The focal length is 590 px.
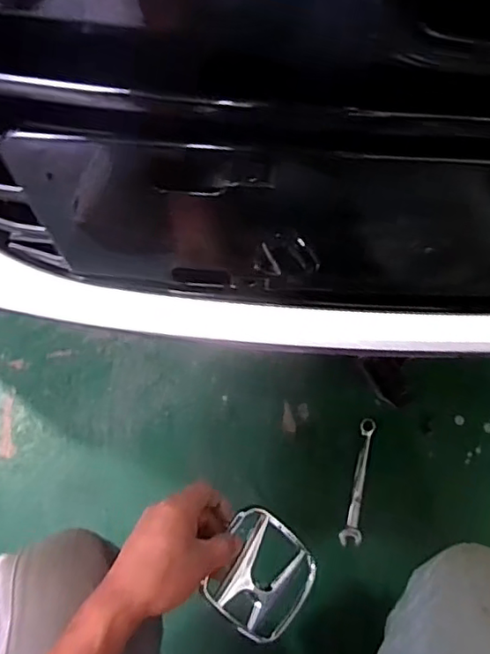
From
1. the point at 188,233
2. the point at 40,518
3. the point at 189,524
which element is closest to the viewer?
the point at 189,524

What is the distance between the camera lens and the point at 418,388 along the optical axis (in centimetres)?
86.2

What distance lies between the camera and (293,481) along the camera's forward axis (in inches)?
33.60

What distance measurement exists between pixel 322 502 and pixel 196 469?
187 millimetres

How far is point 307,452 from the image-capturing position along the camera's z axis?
0.865 meters

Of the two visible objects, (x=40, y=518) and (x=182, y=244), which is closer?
(x=182, y=244)

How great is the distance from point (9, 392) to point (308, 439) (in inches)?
18.03

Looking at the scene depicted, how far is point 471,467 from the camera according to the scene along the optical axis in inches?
33.62

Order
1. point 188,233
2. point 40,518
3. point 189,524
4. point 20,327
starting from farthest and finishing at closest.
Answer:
point 20,327 > point 40,518 > point 188,233 > point 189,524

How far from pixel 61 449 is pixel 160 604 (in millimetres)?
468

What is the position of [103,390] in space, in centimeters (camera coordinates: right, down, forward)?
(-21.4, 9.6, 90.3)

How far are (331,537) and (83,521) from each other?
346 millimetres

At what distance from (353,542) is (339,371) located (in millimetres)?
240

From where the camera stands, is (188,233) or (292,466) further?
(292,466)

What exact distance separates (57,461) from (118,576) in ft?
1.449

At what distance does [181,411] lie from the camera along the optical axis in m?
0.891

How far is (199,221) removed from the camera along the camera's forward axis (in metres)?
0.617

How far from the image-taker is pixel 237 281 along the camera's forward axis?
15.48 inches

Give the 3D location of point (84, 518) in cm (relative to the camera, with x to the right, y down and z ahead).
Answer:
(-22.3, 26.7, 83.0)

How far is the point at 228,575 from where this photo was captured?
1.774ft

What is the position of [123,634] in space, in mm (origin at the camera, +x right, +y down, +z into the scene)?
(-89, 226, 438)

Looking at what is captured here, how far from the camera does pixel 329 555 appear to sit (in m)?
0.814

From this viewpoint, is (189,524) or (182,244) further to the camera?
(182,244)
